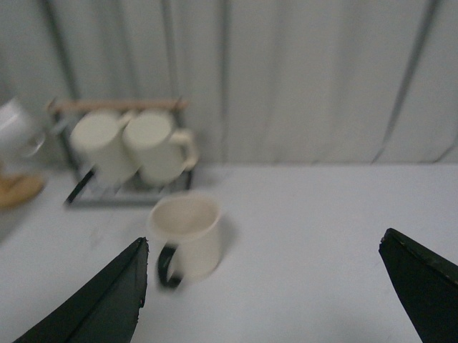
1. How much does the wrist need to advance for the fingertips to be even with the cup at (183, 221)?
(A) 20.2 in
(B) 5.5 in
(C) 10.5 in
C
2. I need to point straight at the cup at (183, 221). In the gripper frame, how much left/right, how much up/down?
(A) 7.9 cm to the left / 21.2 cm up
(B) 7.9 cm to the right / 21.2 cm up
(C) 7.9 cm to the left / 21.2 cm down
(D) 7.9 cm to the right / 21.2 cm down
C
